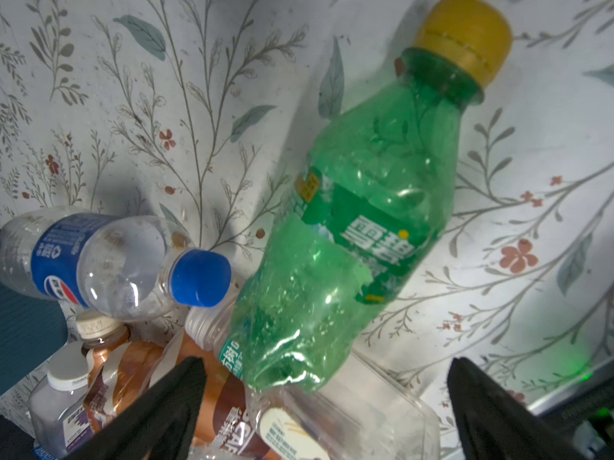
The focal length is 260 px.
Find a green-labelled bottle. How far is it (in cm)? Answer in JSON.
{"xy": [362, 221], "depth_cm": 8.5}
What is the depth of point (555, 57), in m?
0.09
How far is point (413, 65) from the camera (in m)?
0.09
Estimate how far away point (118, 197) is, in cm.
19.7
